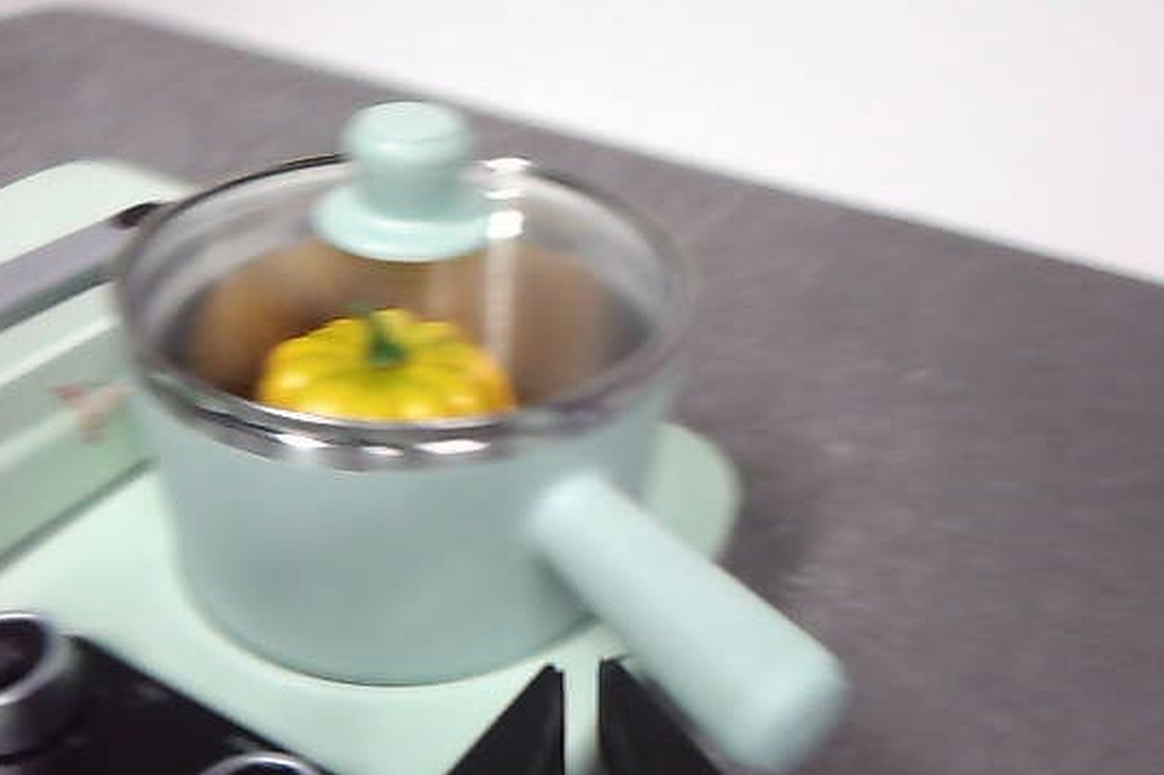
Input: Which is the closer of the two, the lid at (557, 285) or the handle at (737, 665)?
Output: The handle.
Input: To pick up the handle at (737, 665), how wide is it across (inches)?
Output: 1.1 in.
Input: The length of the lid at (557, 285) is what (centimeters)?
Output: 15.8 cm.
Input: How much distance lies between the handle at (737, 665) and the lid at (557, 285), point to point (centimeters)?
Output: 16.0 cm.
